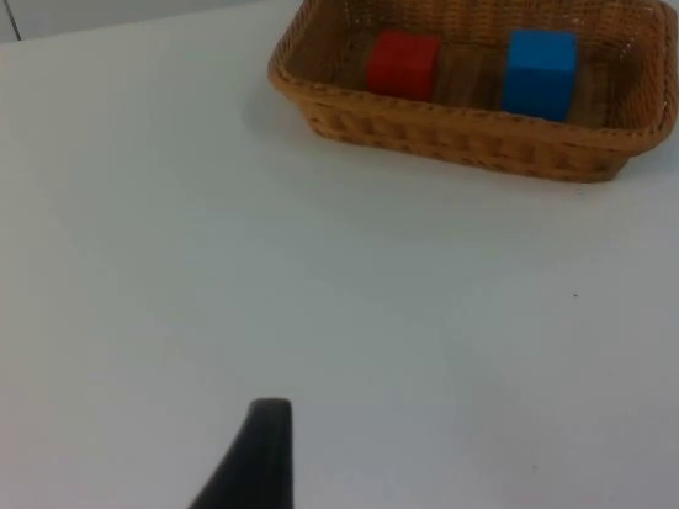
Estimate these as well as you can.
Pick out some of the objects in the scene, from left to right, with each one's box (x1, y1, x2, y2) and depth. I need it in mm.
- red cube: [366, 31, 441, 101], 577 mm
- blue cube: [502, 30, 577, 121], 566 mm

